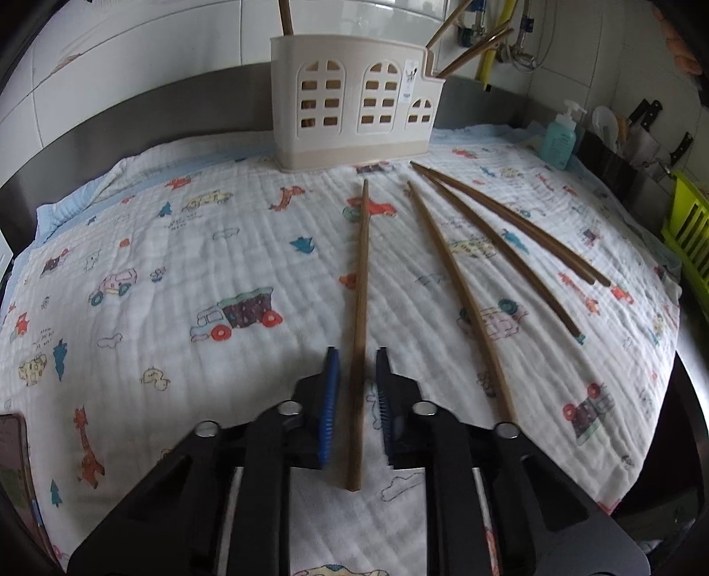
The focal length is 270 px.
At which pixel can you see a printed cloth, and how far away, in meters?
(186, 247), 0.173 meters

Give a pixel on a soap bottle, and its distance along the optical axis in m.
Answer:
(559, 142), 0.380 m

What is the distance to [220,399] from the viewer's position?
11.0 cm

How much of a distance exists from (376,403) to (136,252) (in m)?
0.210

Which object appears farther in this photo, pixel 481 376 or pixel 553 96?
pixel 553 96

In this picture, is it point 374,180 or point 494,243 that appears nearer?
point 494,243

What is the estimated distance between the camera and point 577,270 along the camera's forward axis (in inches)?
7.75

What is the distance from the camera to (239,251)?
17.4 centimetres

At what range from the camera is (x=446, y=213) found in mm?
224

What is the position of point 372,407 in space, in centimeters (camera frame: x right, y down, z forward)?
(0.7, 5.5, 11.7)

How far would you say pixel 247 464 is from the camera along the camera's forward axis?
5.2 cm

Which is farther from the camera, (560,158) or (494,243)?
(560,158)

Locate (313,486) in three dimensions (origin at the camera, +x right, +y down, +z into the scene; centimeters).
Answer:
(-1.8, 8.3, 9.1)

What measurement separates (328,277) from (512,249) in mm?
148

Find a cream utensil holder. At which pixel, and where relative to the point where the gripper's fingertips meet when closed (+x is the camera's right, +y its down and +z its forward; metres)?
(354,102), offset (-0.003, -0.213, 0.090)

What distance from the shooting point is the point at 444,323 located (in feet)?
0.495

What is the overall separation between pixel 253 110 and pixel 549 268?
385 millimetres

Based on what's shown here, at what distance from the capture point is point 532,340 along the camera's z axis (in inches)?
5.73

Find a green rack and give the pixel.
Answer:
(691,239)

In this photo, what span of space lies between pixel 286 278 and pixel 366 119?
0.190 meters

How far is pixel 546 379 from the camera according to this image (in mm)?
128
